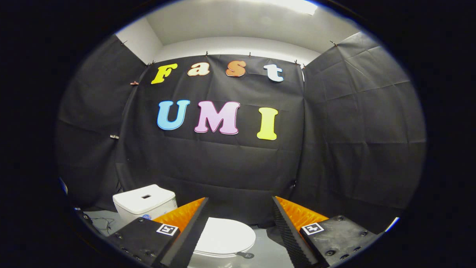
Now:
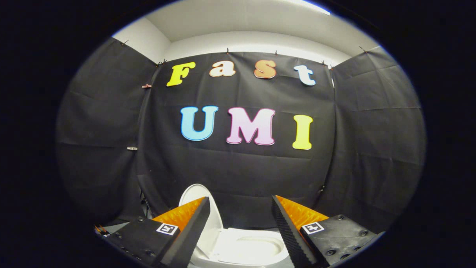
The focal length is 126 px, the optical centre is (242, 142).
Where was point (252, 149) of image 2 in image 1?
[217, 138]
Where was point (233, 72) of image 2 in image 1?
[207, 72]
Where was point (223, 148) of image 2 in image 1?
[191, 137]
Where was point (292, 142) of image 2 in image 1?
[256, 132]
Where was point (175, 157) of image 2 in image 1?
[150, 145]
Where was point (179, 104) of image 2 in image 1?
[159, 99]
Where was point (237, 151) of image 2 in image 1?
[203, 139]
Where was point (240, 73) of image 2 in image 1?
[213, 73]
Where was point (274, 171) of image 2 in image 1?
[238, 161]
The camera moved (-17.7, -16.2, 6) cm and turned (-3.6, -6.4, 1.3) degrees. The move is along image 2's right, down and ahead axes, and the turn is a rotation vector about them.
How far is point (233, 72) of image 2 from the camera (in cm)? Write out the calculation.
In image 1: (207, 72)
Lens distortion: too large to triangulate
Depth ≈ 98.1 cm
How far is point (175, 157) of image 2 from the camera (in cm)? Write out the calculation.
In image 1: (150, 145)
Lens distortion: too large to triangulate
Depth ≈ 103.6 cm
